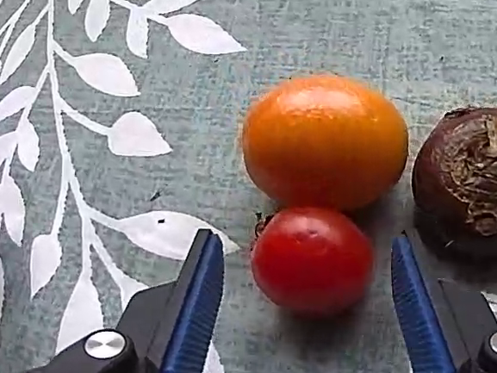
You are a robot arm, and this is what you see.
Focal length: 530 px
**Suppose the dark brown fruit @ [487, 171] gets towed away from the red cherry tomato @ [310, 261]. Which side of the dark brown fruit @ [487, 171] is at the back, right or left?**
left

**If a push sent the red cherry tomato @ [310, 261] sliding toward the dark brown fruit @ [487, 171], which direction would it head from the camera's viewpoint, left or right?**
right

